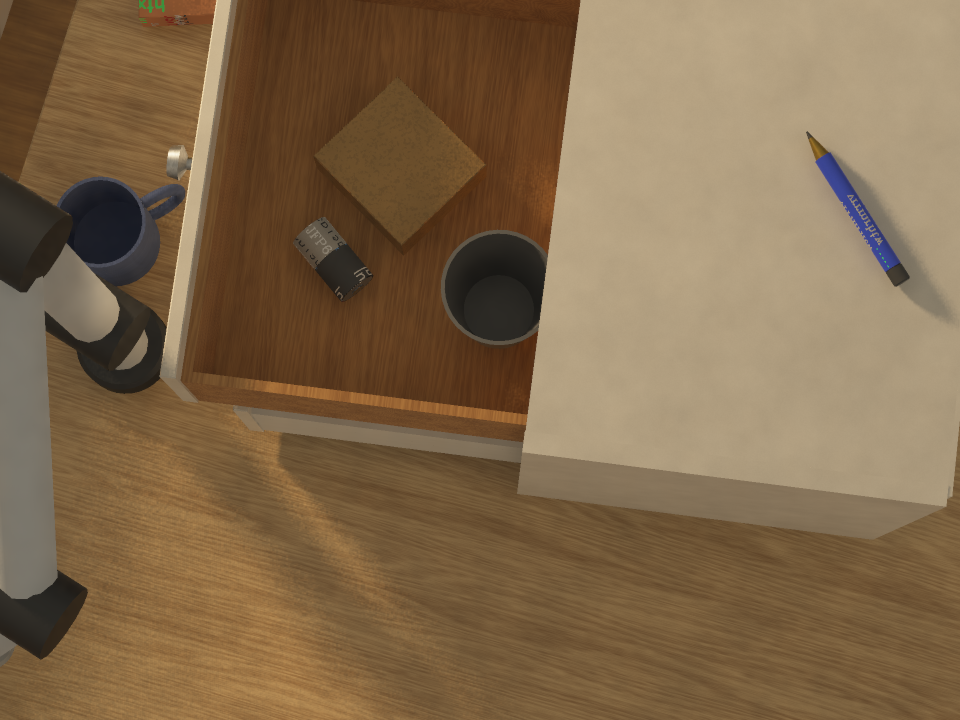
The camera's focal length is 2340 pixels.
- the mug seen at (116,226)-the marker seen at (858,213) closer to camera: the marker
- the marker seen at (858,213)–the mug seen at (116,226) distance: 0.69 m
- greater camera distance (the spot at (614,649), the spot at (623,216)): the spot at (614,649)
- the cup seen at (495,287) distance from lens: 1.86 m
